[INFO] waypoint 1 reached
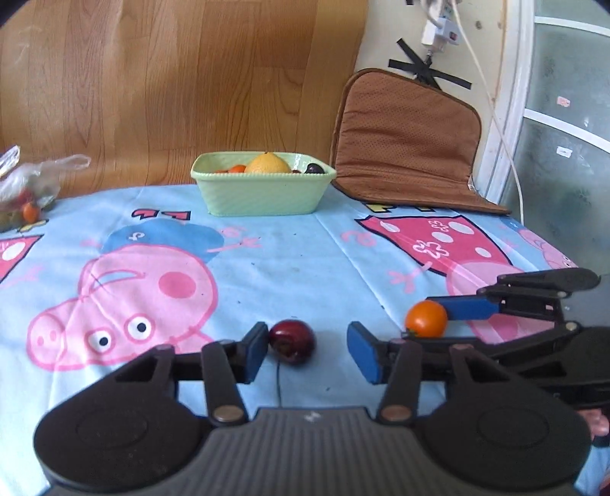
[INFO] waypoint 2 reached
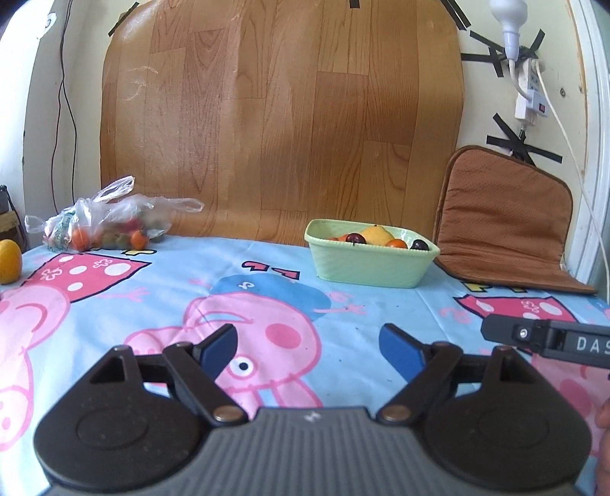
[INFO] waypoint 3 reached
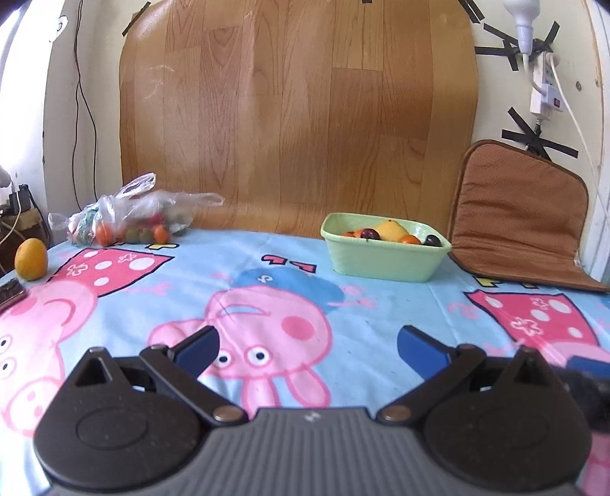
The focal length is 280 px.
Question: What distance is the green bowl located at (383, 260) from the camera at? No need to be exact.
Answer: 33 cm

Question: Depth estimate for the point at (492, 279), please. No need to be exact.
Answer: 37 cm

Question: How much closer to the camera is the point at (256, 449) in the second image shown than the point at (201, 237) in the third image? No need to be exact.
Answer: 42 cm

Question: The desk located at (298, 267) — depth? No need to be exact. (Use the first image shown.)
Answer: 24 cm

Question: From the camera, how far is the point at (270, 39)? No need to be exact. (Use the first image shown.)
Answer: 34 cm

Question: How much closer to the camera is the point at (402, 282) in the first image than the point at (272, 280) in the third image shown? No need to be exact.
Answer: 10 cm

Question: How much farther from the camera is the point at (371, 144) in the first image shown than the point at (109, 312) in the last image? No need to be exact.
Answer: 26 cm

